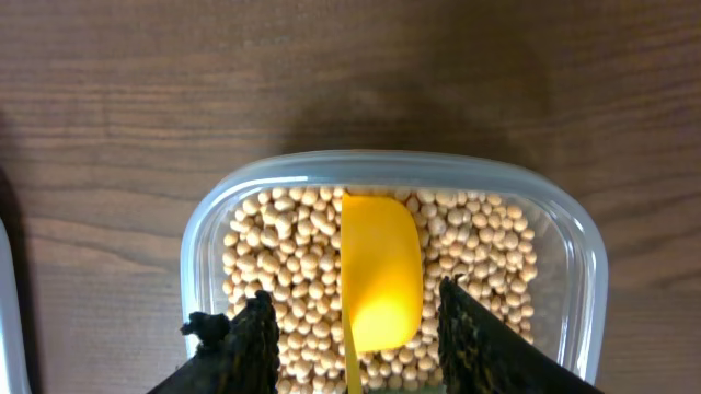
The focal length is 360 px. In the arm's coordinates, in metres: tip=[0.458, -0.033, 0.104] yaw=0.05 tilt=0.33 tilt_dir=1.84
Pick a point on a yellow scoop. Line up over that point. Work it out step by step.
Yellow scoop: pixel (380, 252)
Where the gripper would land: (353, 285)
Gap right in the image: about 0.009 m
Gap up in the image: about 0.011 m
Image right, in the arm's axes = (cos(yaw), sin(yaw)) = (cos(0.05), sin(0.05)) = (0.999, 0.050)
Image up, in the arm's axes = (-sin(yaw), cos(yaw)) = (-0.050, 0.999)
Move = gap right * image right + gap up * image up = 0.009 * (0.999, 0.050) + 0.011 * (-0.050, 0.999) = (0.008, 0.011) m
Goal = tip + move = (0.458, -0.033) + (0.008, 0.011) = (0.466, -0.022) m
Distance to move = sqrt(0.008^2 + 0.011^2) = 0.014 m
Lined up already (within 0.02 m)? 0.014 < 0.02, so yes
